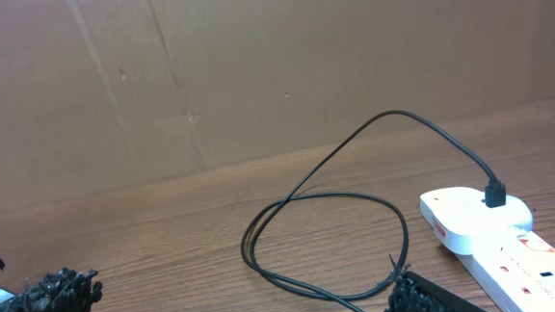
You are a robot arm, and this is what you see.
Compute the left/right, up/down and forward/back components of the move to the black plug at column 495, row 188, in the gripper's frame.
Move 21.2 cm to the right, 5.0 cm down and 16.2 cm forward.

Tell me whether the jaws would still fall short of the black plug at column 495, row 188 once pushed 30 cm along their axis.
no

